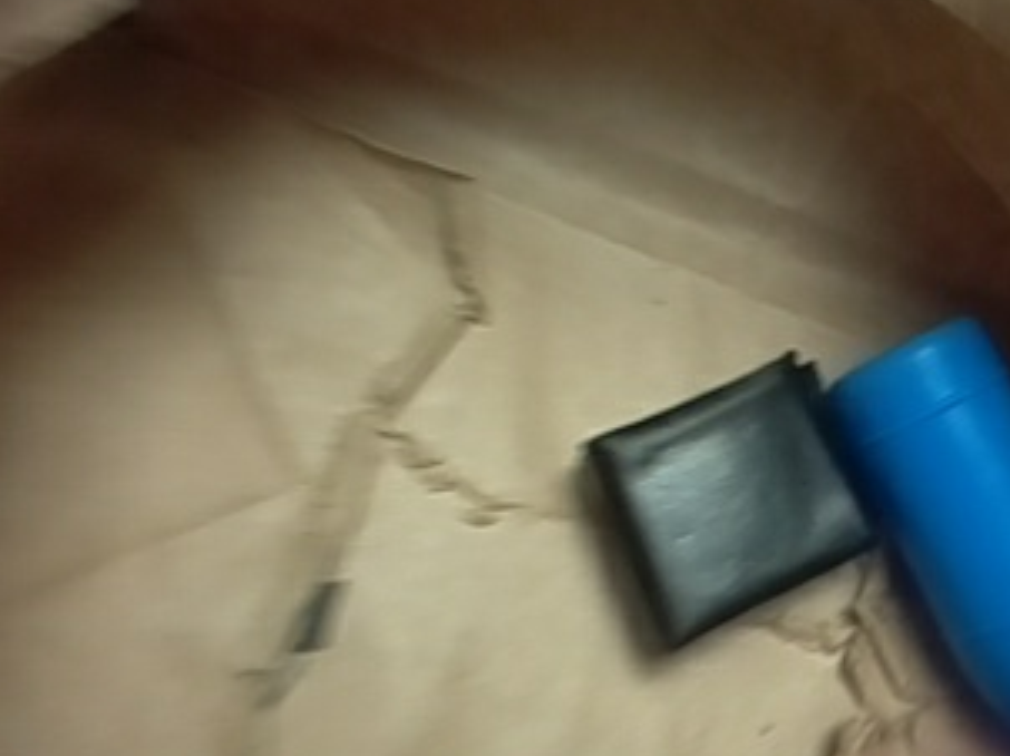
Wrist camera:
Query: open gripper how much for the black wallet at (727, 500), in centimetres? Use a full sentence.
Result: The real-world width of the black wallet at (727, 500) is close to 5.5 cm.
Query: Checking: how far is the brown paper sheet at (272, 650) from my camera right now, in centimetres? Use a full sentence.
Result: Seen from the camera, the brown paper sheet at (272, 650) lies at a depth of 23.8 cm.
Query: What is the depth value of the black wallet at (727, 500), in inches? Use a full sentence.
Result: In camera coordinates, the black wallet at (727, 500) has a depth of 9.6 in.
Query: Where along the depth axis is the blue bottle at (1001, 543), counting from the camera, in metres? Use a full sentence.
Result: From the lens, the blue bottle at (1001, 543) is about 0.235 m away.
